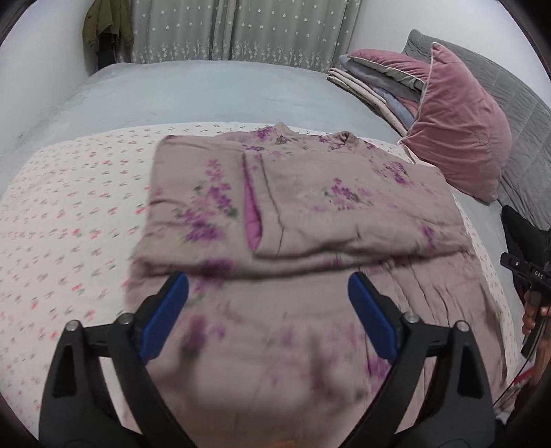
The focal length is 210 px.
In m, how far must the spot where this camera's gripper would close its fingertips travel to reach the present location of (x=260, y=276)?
0.058

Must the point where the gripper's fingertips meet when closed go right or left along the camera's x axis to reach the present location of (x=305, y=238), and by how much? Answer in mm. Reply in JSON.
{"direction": "right", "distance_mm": 36}

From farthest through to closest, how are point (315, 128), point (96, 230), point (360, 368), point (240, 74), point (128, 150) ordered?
point (240, 74), point (315, 128), point (128, 150), point (96, 230), point (360, 368)

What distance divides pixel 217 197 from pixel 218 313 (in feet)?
0.389

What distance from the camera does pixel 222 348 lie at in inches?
5.50

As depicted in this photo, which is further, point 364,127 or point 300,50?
point 300,50

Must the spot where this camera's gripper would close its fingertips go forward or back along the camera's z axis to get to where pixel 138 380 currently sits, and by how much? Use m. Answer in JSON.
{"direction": "back", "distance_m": 0.090}

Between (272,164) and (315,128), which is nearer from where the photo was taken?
(272,164)

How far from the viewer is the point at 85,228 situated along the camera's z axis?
21.0 cm

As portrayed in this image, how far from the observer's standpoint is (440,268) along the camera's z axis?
0.223 m

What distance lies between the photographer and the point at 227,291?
0.172m

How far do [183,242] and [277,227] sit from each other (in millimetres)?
87

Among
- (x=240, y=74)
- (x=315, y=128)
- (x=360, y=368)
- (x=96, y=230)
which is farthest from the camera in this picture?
(x=240, y=74)

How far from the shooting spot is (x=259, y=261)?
7.34 inches

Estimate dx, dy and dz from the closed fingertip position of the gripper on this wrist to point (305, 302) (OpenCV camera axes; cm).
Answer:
(3.5, 3.7, 4.5)

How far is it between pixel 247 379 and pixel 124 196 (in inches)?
10.88

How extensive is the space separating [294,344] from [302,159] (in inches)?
8.59

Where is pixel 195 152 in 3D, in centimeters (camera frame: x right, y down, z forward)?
(-9.4, -9.1, 26.4)

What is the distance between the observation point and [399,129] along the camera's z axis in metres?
0.601

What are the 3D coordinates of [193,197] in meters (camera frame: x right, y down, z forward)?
(-0.078, -0.024, 0.215)

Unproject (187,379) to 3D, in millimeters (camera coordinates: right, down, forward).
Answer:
(-58, 118, 117)

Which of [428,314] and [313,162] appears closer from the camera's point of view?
[428,314]

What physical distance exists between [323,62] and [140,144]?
234.6 centimetres

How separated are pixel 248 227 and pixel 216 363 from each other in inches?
4.91

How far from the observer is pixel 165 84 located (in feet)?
1.879

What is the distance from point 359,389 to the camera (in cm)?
12.5

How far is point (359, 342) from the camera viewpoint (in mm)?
154
